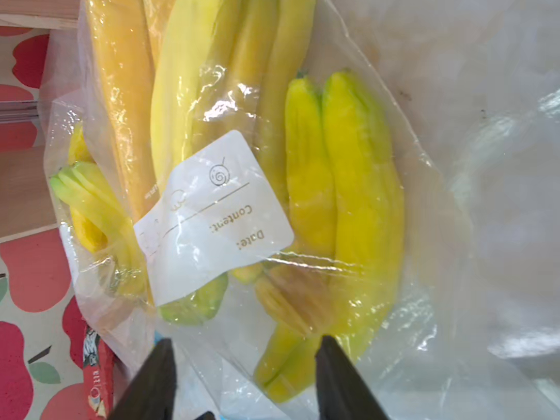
> please estimate depth for the spot at (521, 111)
(in millimeters)
157
> Along the viewing direction, how far away is the spot at (422, 62) in millimeters?
176
> Say the depth of the spot at (539, 223). (in millimeters)
165
> Figure out whether the spot at (245, 210) or the spot at (65, 309) is nearer the camera.
spot at (245, 210)
> I want the one farther from the camera, the spot at (481, 222) or the spot at (289, 54).
spot at (481, 222)
